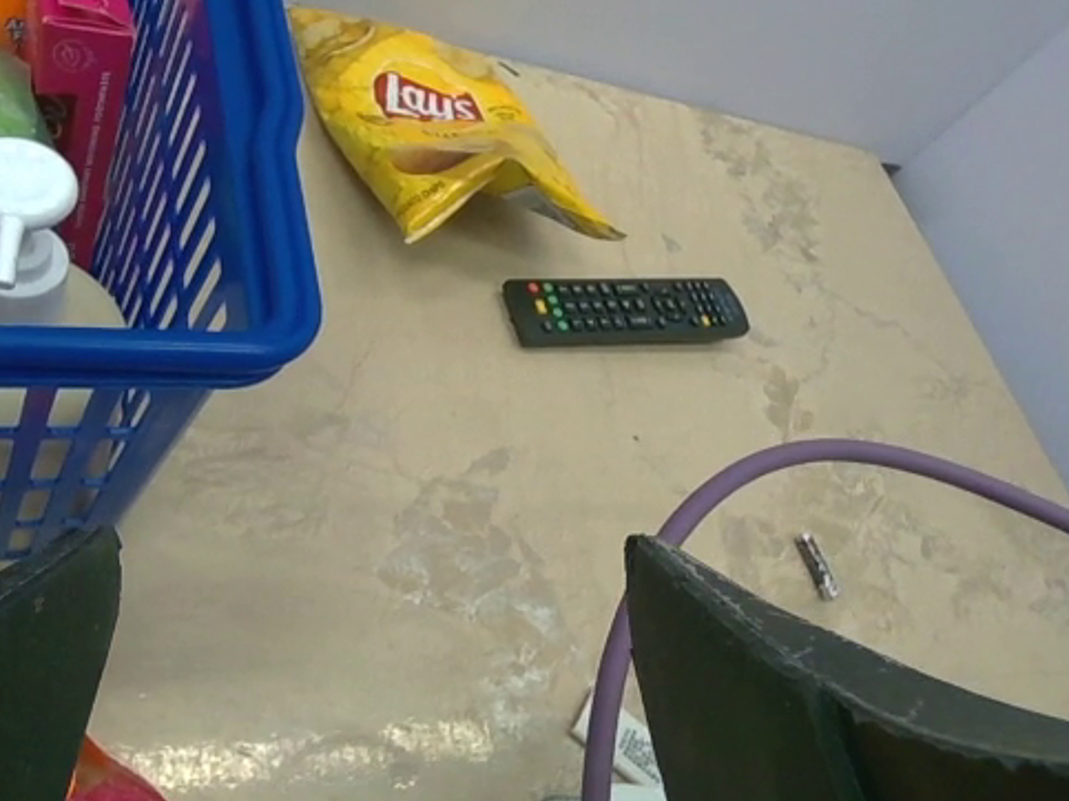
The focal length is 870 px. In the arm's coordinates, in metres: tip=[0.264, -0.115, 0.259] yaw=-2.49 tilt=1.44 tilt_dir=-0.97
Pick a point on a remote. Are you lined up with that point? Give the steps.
Remote: pixel (592, 313)
Where the gripper would land if it went straight down: (163, 799)
Offset right in the picture ≈ 0.222 m
Offset up in the picture ≈ 0.301 m
Picture right, in the arm's axes = (cos(yaw), sin(yaw)) = (cos(-2.49), sin(-2.49)) = (-0.795, -0.606)
Picture up, in the arm's axes = (-sin(yaw), cos(yaw)) = (0.606, -0.795)
Move = offset right × picture right + offset up × picture up = 0.222 × (-0.795, -0.606) + 0.301 × (0.606, -0.795) = (0.006, -0.374) m
Goal = tip + move = (0.264, -0.115) + (0.006, -0.374) = (0.270, -0.489) m
Length of the move = √(0.006² + (-0.374)²) = 0.374 m
Lined up (within 0.02 m)? 0.374 ≥ 0.02, so no
